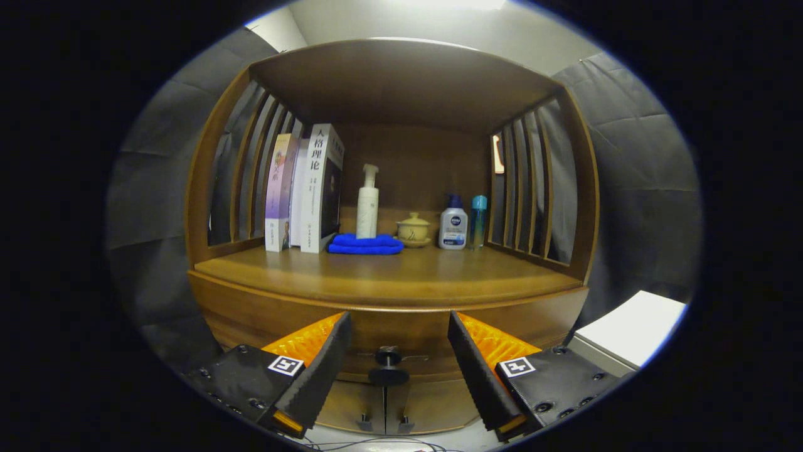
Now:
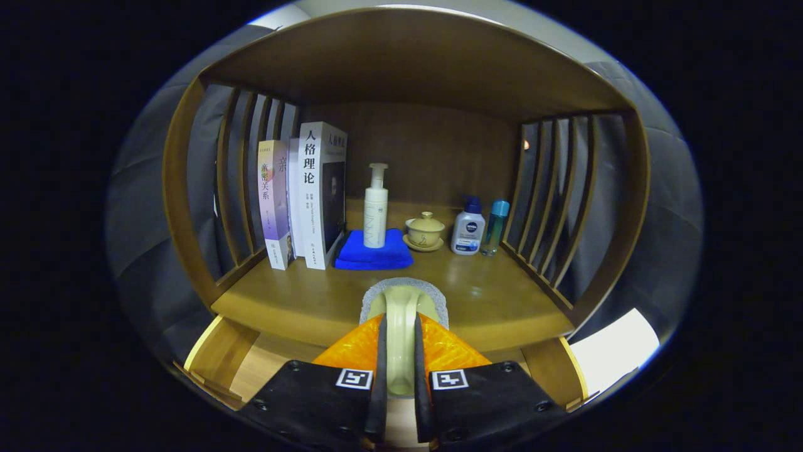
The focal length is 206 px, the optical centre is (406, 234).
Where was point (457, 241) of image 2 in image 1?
[443, 236]
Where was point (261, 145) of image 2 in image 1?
[279, 138]
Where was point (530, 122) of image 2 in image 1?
[495, 132]
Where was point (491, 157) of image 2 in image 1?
[467, 167]
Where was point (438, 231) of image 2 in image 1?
[426, 226]
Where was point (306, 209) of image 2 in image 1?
[308, 192]
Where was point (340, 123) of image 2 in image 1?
[341, 135]
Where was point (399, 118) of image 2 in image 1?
[388, 138]
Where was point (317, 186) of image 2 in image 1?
[321, 173]
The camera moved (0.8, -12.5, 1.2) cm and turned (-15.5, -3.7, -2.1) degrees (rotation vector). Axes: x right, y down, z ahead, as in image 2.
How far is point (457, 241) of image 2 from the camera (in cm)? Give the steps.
In image 1: (443, 236)
Lens distortion: small
Corrected for the turn = (443, 236) rotated by (15.5, 3.7, 2.1) degrees = (459, 180)
Disparity in y = 180 - 241 = -61 px
Pixels from centre = 180 - 234 = -54 px
Depth = (focal length * move down - pixels from centre * move ahead) / disparity = (206 * (-12.5) - (-54) * 1.2) / (-61) = (-2575 - (-64.8)) / (-61) = -2510.2 / (-61) = 41.2 cm
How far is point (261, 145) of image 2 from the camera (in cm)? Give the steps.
In image 1: (279, 138)
Lens distortion: too large to triangulate
Estimated depth ~ 21.4 cm
